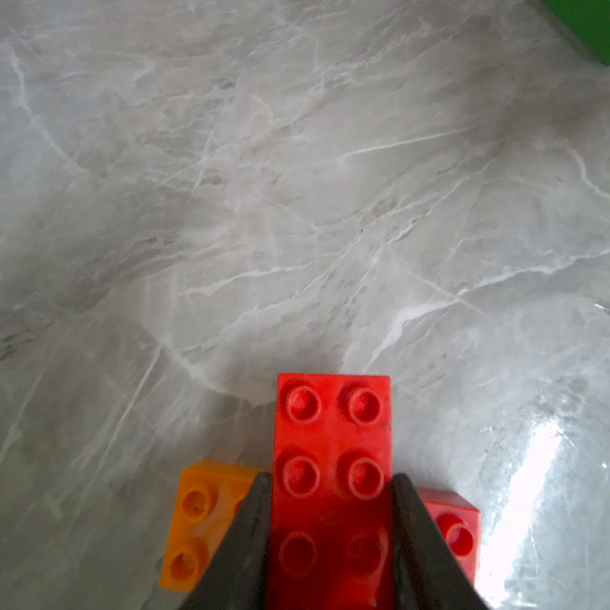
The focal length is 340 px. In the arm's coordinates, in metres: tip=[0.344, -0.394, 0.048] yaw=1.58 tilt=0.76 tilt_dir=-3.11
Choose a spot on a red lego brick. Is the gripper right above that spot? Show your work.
Red lego brick: at (330, 557)
Going straight down, the gripper lands at: (330, 494)
Error right in the image: about 0.001 m
Error up in the image: about -0.010 m
Image right, in the arm's axes = (cos(yaw), sin(yaw)) = (cos(1.58), sin(1.58)) = (-0.009, 1.000)
Image up, in the arm's axes = (-sin(yaw), cos(yaw)) = (-1.000, -0.009)
Move = error right * image right + error up * image up = 0.001 * (-0.009, 1.000) + (-0.010) * (-1.000, -0.009) = (0.010, 0.001) m
Goal = tip + move = (0.344, -0.394) + (0.010, 0.001) = (0.354, -0.393) m
Length of the move = sqrt(0.010^2 + 0.001^2) = 0.010 m
Lined up (within 0.02 m)? 0.010 < 0.02, so yes
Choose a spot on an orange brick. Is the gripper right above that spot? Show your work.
Orange brick: at (215, 486)
Going straight down, the gripper lands at: (330, 494)
Error right in the image: about -0.037 m
Error up in the image: about -0.001 m
Image right, in the arm's axes = (cos(yaw), sin(yaw)) = (cos(1.58), sin(1.58)) = (-0.009, 1.000)
Image up, in the arm's axes = (-sin(yaw), cos(yaw)) = (-1.000, -0.009)
Move = error right * image right + error up * image up = -0.037 * (-0.009, 1.000) + (-0.001) * (-1.000, -0.009) = (0.001, -0.037) m
Goal = tip + move = (0.344, -0.394) + (0.001, -0.037) = (0.345, -0.431) m
Length of the move = sqrt(0.001^2 + (-0.037)^2) = 0.037 m
Lined up (within 0.02 m)? 0.037 >= 0.02, so no
